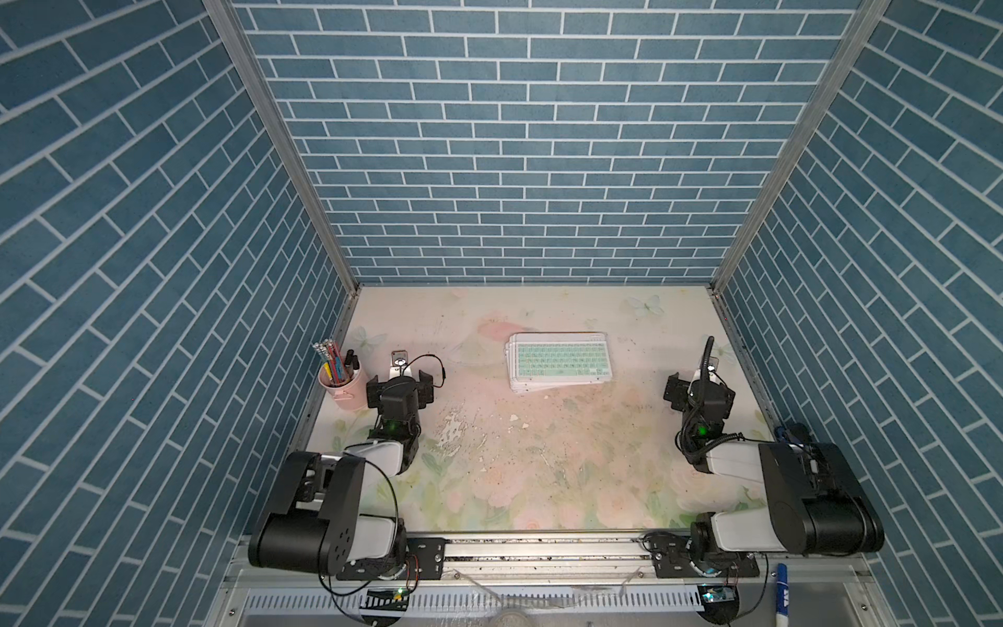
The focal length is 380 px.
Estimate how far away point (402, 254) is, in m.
1.18
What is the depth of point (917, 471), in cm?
65.0
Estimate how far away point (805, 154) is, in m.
0.91
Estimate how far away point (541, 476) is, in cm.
85.7
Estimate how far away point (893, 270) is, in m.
0.69
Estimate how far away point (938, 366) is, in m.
0.61
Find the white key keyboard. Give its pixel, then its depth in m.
(517, 387), 0.986 m
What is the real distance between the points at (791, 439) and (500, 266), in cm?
89.5
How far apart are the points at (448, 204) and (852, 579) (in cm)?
120.5
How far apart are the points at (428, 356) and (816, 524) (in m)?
0.67
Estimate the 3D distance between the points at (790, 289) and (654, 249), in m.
0.37
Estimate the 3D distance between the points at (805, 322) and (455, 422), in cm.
86.2
